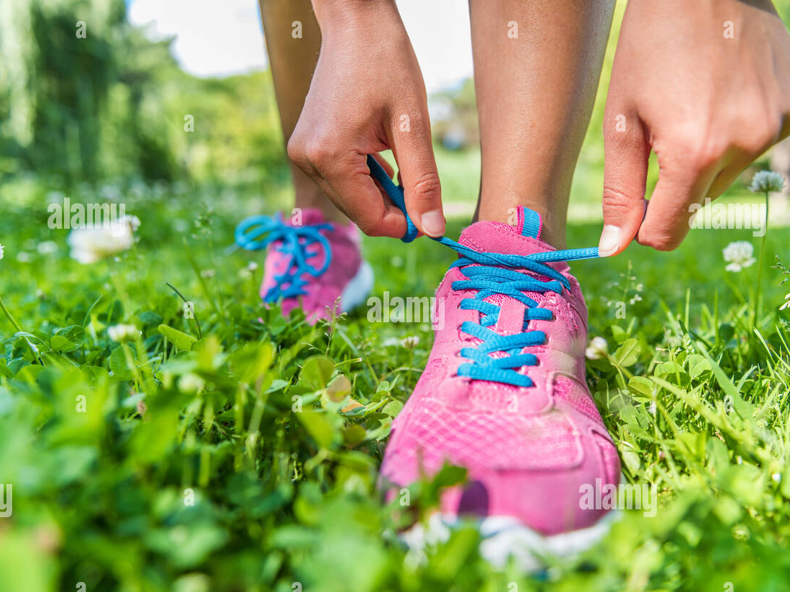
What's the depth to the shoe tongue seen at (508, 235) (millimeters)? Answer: 432
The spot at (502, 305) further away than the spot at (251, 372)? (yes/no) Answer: yes
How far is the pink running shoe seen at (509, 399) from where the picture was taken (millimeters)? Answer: 371
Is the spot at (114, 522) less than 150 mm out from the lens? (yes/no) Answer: no
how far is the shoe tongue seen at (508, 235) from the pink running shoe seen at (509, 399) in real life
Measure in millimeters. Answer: 103
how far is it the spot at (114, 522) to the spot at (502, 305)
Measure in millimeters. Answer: 217
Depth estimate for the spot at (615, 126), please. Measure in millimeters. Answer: 366
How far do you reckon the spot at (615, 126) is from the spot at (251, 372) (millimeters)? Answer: 193
